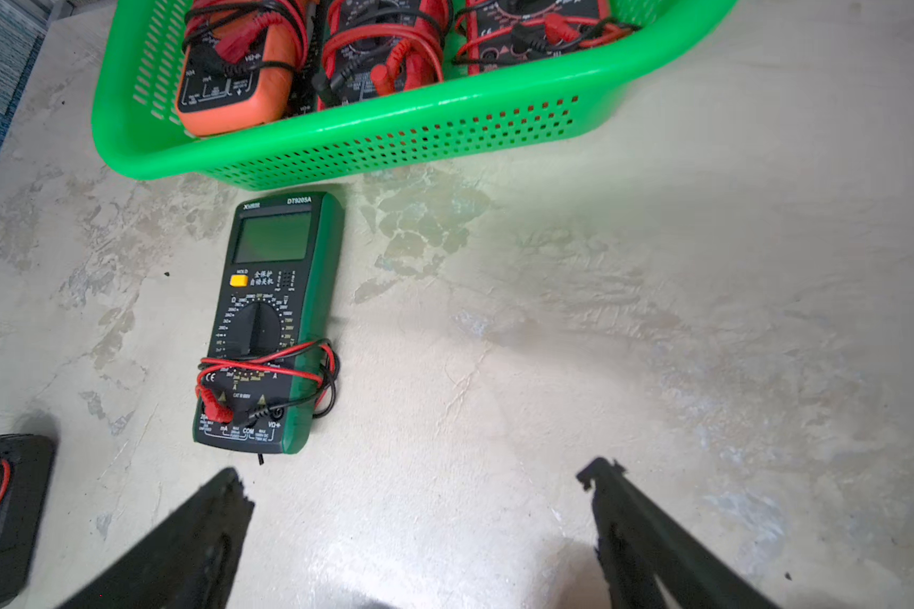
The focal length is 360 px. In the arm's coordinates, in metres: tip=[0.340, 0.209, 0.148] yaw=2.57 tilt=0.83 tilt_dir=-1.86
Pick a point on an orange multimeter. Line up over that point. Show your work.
Orange multimeter: at (247, 20)
Going straight down, the gripper lands at: (481, 450)
Error right in the image ~ -0.135 m
Error up in the image ~ 0.257 m
Image right, in the arm's axes = (cos(yaw), sin(yaw)) = (cos(2.57), sin(2.57)) = (-0.841, 0.541)
Image up, in the arm's axes = (-sin(yaw), cos(yaw)) = (-0.541, -0.841)
Move = error right * image right + error up * image up = -0.135 * (-0.841, 0.541) + 0.257 * (-0.541, -0.841) = (-0.026, -0.289) m
Target = tip + move = (0.340, 0.209) + (-0.026, -0.289) = (0.314, -0.080) m
Distance to move = sqrt((-0.026)**2 + (-0.289)**2) = 0.290 m
Lined up to begin with (within 0.02 m)? 0.290 >= 0.02, so no
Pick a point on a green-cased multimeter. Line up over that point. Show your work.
Green-cased multimeter: at (285, 228)
Going straight down, the gripper lands at: (481, 450)
Error right in the image ~ -0.134 m
Error up in the image ~ 0.140 m
Image right, in the arm's axes = (cos(yaw), sin(yaw)) = (cos(2.57), sin(2.57)) = (-0.841, 0.541)
Image up, in the arm's axes = (-sin(yaw), cos(yaw)) = (-0.541, -0.841)
Move = error right * image right + error up * image up = -0.134 * (-0.841, 0.541) + 0.140 * (-0.541, -0.841) = (0.037, -0.190) m
Target = tip + move = (0.340, 0.209) + (0.037, -0.190) = (0.377, 0.019) m
Distance to move = sqrt(0.037**2 + (-0.190)**2) = 0.194 m
Lined up to begin with (within 0.02 m)? 0.194 >= 0.02, so no
